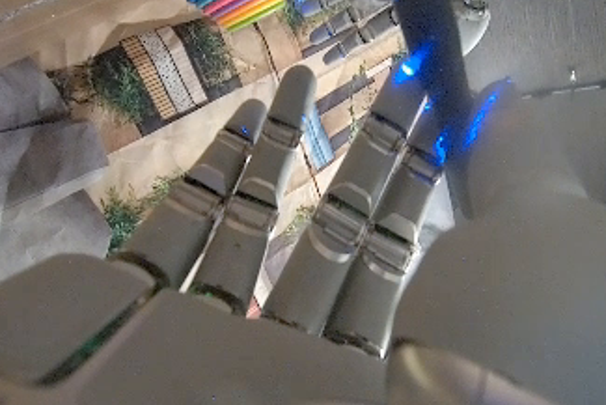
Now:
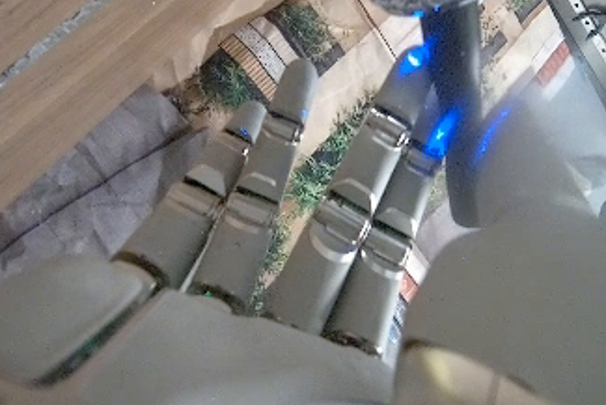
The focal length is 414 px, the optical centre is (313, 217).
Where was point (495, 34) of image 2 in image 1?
hidden
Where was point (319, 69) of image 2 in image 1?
[214, 94]
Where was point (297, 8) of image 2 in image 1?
[206, 31]
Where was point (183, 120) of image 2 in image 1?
[63, 105]
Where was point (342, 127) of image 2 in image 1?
hidden
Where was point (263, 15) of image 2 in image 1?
[172, 27]
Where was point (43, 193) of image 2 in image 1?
out of view
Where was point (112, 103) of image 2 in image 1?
out of view
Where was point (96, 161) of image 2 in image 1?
out of view
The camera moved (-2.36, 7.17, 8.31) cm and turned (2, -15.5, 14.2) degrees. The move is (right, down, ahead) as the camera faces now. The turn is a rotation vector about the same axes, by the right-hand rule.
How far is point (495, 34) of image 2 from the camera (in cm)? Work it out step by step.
Same point in image 1: hidden, so can't triangulate
Depth: about 85.7 cm
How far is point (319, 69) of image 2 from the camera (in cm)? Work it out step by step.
Same point in image 1: (214, 94)
Lens distortion: small, but non-square pixels can throw off triangulation
Depth: about 66.8 cm
